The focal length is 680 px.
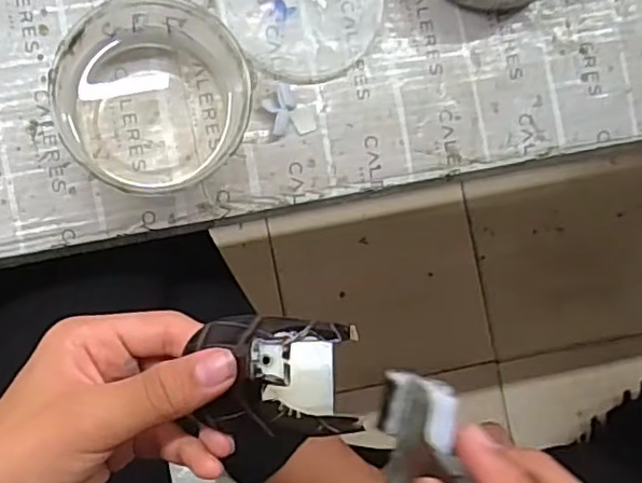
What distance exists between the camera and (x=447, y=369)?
1.41 metres

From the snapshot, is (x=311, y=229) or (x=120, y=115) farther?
(x=311, y=229)

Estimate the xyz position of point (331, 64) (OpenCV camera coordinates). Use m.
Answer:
(0.003, -0.122, 0.490)

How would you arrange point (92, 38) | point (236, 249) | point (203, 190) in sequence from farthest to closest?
point (236, 249), point (203, 190), point (92, 38)

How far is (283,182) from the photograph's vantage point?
474 mm

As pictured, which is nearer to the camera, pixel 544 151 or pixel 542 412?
pixel 544 151

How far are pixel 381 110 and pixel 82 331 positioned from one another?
295 millimetres

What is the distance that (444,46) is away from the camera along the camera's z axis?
516 mm

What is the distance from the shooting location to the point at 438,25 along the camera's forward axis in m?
0.52

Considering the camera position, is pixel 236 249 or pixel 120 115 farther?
pixel 236 249

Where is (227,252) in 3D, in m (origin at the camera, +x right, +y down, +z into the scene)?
(-0.186, 0.023, 1.314)

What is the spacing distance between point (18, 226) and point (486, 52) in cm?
35.0

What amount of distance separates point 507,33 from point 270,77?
17.5 cm

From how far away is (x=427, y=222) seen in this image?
4.648ft

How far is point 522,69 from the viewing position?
53.1cm

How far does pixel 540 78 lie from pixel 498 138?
0.06 meters

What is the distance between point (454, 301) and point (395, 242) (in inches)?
6.67

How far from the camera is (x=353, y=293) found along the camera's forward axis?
138.1cm

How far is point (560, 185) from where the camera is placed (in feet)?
4.99

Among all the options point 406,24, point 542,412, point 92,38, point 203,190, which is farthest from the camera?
point 542,412

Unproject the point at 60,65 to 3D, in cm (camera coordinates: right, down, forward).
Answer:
(-15.4, -10.5, 38.7)

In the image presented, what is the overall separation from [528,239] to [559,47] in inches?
38.84

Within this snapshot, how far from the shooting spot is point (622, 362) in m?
1.52
